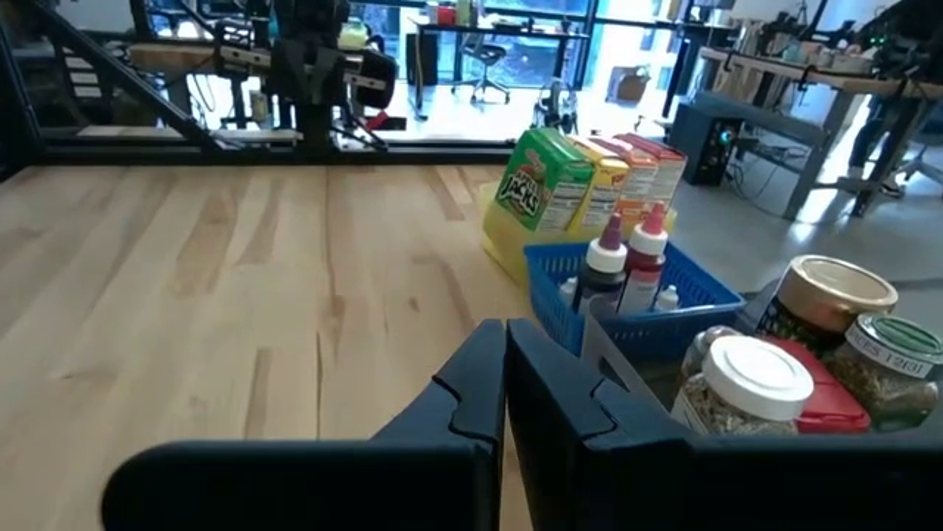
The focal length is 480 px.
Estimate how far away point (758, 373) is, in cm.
22.9
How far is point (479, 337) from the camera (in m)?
0.095
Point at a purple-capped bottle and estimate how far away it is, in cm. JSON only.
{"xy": [600, 280], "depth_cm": 34.5}
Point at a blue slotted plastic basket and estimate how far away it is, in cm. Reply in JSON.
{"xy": [653, 337], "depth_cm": 35.9}
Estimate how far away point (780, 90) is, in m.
3.299
